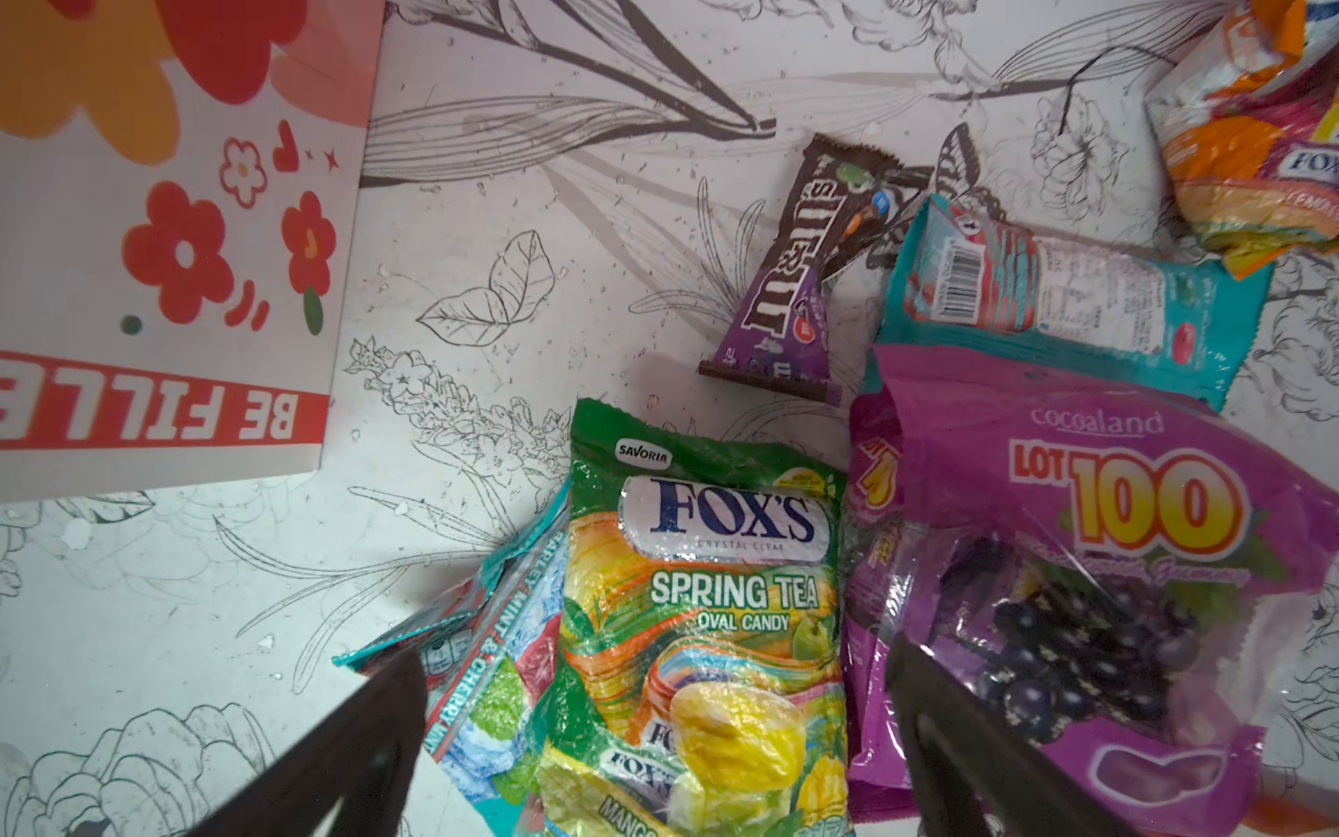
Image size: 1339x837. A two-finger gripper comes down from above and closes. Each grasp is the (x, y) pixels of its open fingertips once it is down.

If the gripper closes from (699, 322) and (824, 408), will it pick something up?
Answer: No

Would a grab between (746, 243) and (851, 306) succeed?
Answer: Yes

